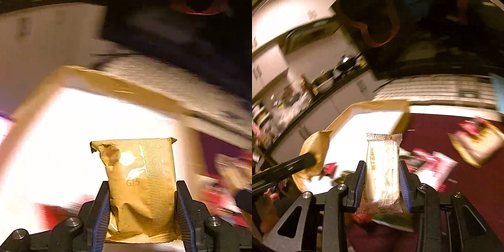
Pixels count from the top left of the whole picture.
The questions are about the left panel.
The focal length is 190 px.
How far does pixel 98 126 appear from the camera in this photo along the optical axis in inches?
11.23

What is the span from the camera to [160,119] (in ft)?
1.140

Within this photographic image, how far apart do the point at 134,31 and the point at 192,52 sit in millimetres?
154

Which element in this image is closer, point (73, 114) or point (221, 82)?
point (73, 114)

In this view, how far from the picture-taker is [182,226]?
0.087m

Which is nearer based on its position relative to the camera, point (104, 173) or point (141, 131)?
point (104, 173)

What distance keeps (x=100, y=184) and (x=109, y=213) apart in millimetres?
112

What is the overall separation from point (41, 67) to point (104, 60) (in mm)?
1100

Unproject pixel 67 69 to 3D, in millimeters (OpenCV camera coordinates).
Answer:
(-106, -103, 319)

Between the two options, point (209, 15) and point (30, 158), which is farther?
point (209, 15)

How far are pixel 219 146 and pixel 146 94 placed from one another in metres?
0.179

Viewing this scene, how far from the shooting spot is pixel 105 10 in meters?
0.402

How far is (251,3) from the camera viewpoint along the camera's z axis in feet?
0.940

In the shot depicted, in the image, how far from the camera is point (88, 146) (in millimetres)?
251

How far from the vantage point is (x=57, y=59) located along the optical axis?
1.463 metres

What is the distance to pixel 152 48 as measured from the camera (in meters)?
0.442

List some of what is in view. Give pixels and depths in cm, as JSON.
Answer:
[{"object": "open cardboard box", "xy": [97, 80], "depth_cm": 33.7}, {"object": "gold foil snack packet", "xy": [140, 184], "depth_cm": 10.5}]

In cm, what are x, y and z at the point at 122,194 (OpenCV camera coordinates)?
(-0.2, 3.9, 10.3)
